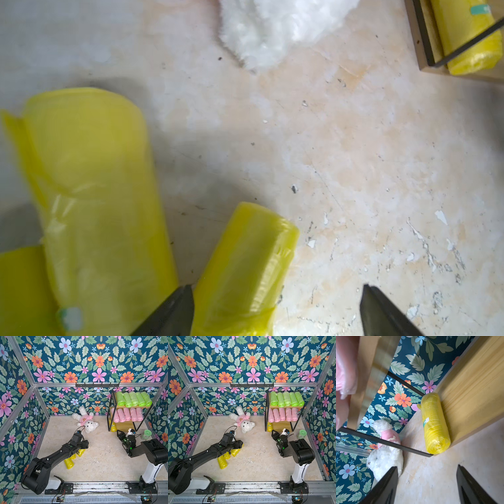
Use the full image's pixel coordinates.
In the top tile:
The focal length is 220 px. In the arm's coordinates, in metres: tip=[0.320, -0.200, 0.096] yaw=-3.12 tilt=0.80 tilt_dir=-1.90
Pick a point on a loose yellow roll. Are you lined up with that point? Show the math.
Loose yellow roll: pixel (242, 267)
Going straight down, the gripper lands at: (260, 282)
Error right in the picture: about -0.011 m
Error up in the picture: about 0.008 m
Picture right, in the arm's axes = (cos(yaw), sin(yaw)) = (cos(-3.12), sin(-3.12)) = (-1.000, -0.022)
Picture up, in the arm's axes = (-sin(yaw), cos(yaw)) = (0.022, -1.000)
Move = error right * picture right + error up * picture up = -0.011 * (-1.000, -0.022) + 0.008 * (0.022, -1.000) = (0.011, -0.008) m
Target = tip + move = (0.320, -0.200) + (0.011, -0.008) = (0.331, -0.208) m
Length of the move = sqrt(0.011^2 + (-0.008)^2) = 0.014 m
Lined up (within 0.02 m)? 0.014 < 0.02, so yes
